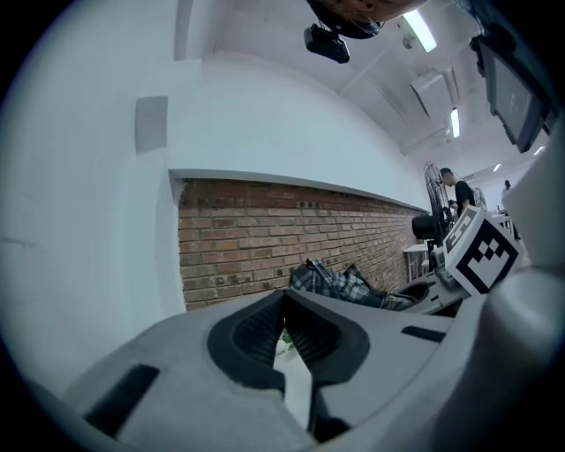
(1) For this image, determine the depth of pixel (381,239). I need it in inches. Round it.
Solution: 50 in
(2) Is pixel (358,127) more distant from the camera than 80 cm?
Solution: yep
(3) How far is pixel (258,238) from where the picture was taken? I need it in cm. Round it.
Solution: 72 cm
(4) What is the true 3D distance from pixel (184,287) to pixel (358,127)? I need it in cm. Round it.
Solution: 225 cm
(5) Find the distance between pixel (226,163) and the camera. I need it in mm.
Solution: 561 mm
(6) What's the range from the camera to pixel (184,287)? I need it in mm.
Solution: 514 mm
